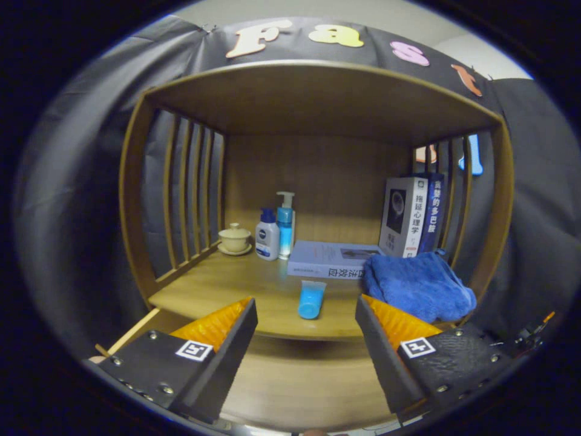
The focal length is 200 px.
The blue cloth seen at (417, 285) vs the table seen at (255, 290), which is nearer the lens?
blue cloth
Point (175, 338) vs the blue tube seen at (311, 300), which is nearer the lens?
point (175, 338)
The countertop seen at (231, 284) vs point (451, 282), which is nearer the lens?
point (451, 282)
Point (310, 273) vs point (364, 243), which is nearer the lens?
point (310, 273)
Point (241, 218) vs point (396, 120), which is nearer the lens?
point (396, 120)
is point (340, 290) closer than 0.2 metres to the camera
no
Find the real distance, not the image one, between the blue cloth seen at (417, 285) and the countertop seen at (231, 284). Report lengths in m.
0.326
how far away is the blue tube seen at (311, 300) from the table seen at (255, 290)
Report lengths in m.
0.120
